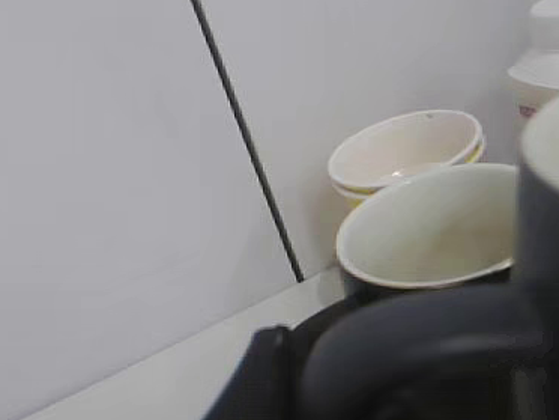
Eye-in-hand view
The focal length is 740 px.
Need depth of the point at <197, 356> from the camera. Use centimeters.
~39.7 centimeters

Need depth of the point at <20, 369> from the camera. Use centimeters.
~39.3 centimeters

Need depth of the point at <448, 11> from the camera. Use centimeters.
~40.7 centimeters

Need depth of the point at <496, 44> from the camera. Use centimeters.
~42.5 centimeters

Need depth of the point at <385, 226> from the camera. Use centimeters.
~29.4 centimeters

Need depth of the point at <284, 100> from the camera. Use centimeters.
~39.2 centimeters

